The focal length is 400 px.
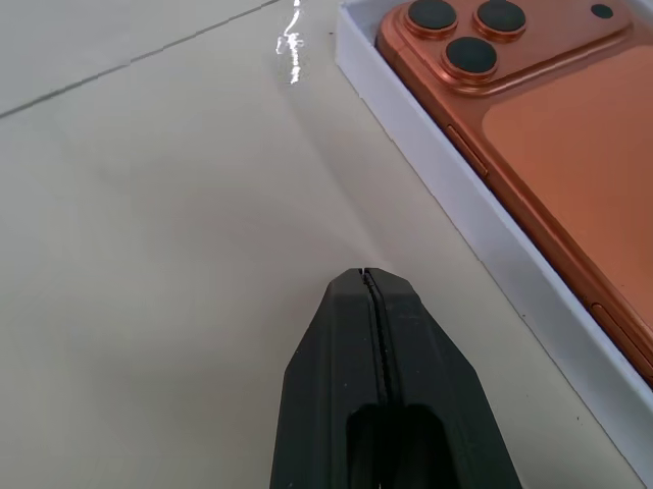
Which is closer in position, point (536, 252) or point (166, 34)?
point (536, 252)

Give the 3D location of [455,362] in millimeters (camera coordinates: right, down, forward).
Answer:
(21, 19, 64)

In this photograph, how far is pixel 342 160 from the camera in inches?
4.60

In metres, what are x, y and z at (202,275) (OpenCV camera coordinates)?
(-0.031, 0.008, 0.102)

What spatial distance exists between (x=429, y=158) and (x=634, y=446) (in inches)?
3.28

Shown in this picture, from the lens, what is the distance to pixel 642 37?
0.382ft

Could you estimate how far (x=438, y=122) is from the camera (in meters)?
0.108

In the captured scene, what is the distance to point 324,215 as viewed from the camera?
11.0 cm

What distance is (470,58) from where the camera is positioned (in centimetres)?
10.5

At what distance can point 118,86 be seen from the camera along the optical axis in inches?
5.04

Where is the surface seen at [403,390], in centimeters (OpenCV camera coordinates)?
(1.1, 2.1, 5.8)

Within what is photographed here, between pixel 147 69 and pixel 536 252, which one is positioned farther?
pixel 147 69

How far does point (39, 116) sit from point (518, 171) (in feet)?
0.456

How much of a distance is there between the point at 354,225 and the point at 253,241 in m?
0.027

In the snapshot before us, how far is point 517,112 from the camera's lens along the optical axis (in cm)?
10.2

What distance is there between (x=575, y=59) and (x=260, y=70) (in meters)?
0.094

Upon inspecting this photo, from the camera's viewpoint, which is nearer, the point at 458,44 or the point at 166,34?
the point at 458,44

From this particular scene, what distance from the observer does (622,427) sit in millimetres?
88

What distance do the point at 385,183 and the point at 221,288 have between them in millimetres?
54

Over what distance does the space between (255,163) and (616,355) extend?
10.0cm

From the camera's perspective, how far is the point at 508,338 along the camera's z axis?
98 millimetres
